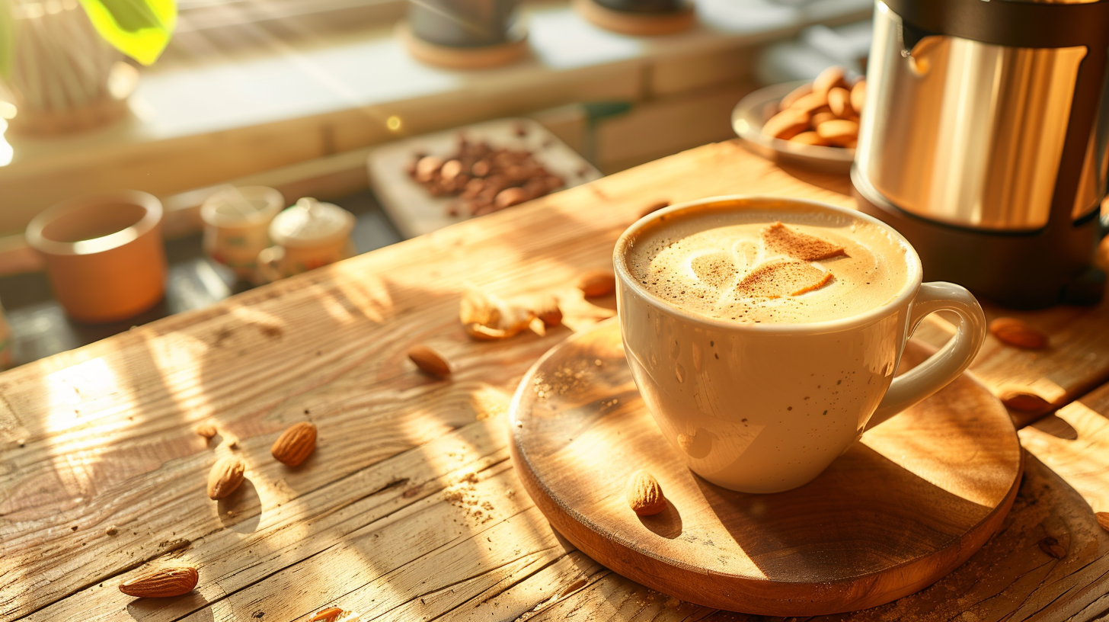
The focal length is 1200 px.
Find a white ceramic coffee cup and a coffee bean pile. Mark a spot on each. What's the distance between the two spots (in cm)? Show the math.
White ceramic coffee cup: at (783, 370), depth ≈ 35.3 cm
Coffee bean pile: at (484, 177), depth ≈ 78.7 cm
Offset in the image plane ≈ 15.5 cm
Depth offset = 78.7 − 35.3 = 43.4 cm
Distance = √(offset in the image plane² + depth offset²) = √(15.5² + 43.4²) = 46.1 cm
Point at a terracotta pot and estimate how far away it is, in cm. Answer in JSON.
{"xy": [103, 254], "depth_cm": 70.4}
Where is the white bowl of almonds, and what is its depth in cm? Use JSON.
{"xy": [804, 121], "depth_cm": 58.0}
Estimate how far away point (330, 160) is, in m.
0.97
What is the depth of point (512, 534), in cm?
38.4
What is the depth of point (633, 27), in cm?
100.8
